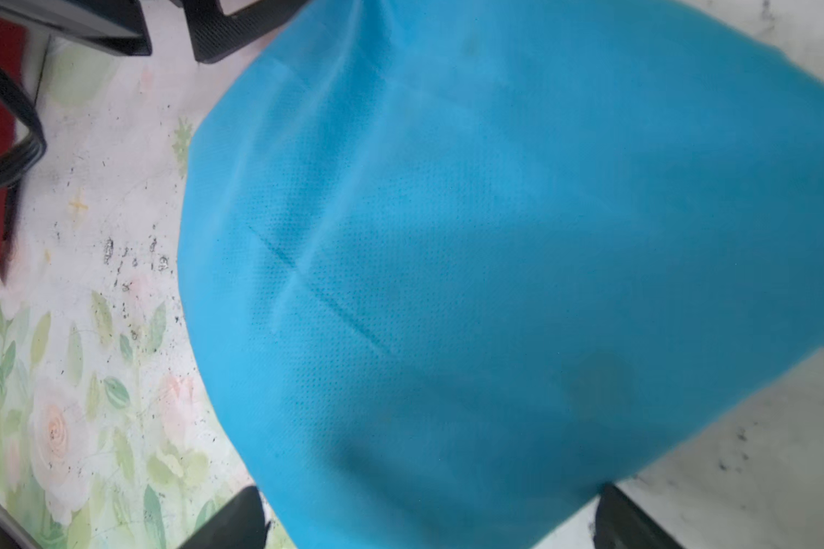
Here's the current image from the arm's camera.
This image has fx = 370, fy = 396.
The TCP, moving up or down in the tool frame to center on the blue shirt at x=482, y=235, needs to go 5 centimetres up.
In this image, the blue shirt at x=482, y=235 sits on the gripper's right.
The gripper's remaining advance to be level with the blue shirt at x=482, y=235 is 5 centimetres.
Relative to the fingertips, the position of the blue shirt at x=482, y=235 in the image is higher.
